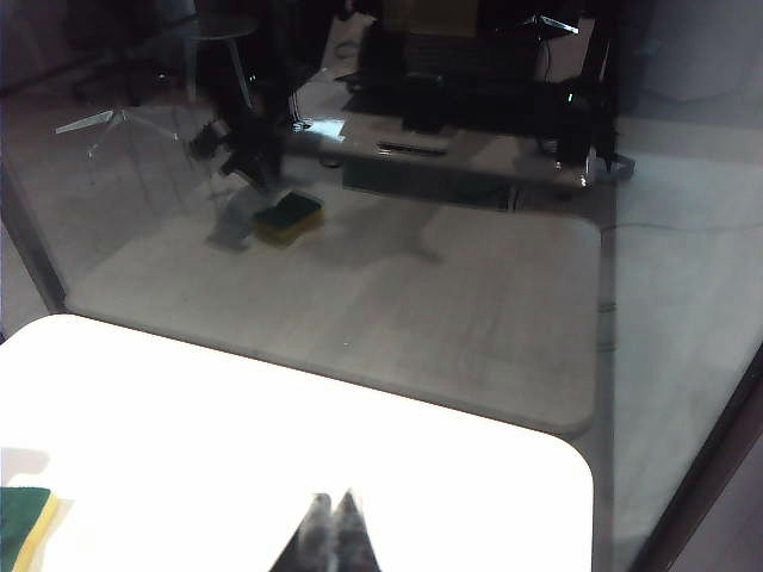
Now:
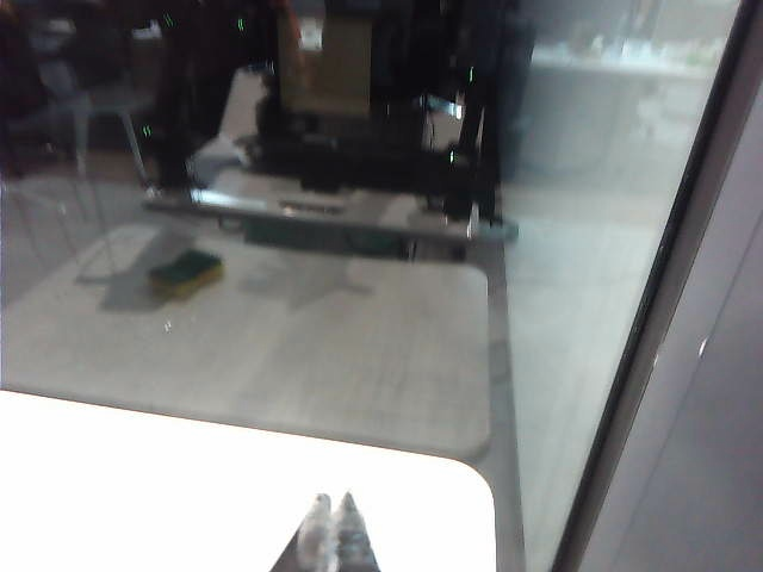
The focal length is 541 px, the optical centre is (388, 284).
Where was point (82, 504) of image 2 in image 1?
[188, 440]
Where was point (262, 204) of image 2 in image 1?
[362, 145]
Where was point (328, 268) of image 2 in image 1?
[425, 216]
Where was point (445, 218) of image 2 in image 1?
[557, 162]
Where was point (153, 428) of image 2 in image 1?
[252, 372]
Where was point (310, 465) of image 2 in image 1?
[397, 422]
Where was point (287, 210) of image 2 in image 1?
[387, 151]
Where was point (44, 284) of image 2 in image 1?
[159, 223]
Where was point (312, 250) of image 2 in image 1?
[410, 195]
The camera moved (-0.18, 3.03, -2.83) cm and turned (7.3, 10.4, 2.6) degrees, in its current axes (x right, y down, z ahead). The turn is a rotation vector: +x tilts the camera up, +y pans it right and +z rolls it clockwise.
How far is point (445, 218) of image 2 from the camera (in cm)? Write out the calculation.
In image 1: (557, 162)
Lens distortion: small
Corrected for the turn = (557, 162) rotated by (-7.3, -10.4, -2.6) degrees = (448, 231)
Shift in y = 231 - 218 = 13 px
Pixels from centre = 231 - 284 = -53 px
Depth = (focal length · move down - pixels from centre · move ahead) / shift = (541 · 3.03 - (-53) · (-2.83)) / 13 = (1639.23 - 149.99) / 13 = 1489.24 / 13 = 114.6 cm
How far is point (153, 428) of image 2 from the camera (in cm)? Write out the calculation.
In image 1: (252, 372)
Lens distortion: small
Corrected for the turn = (252, 372) rotated by (-7.3, -10.4, -2.6) degrees = (141, 462)
Shift in y = 462 - 428 = 34 px
Pixels from centre = 462 - 284 = 178 px
Depth = (focal length · move down - pixels from centre · move ahead) / shift = (541 · 3.03 - 178 · (-2.83)) / 34 = (1639.23 - (-503.74)) / 34 = 2142.97 / 34 = 63.0 cm
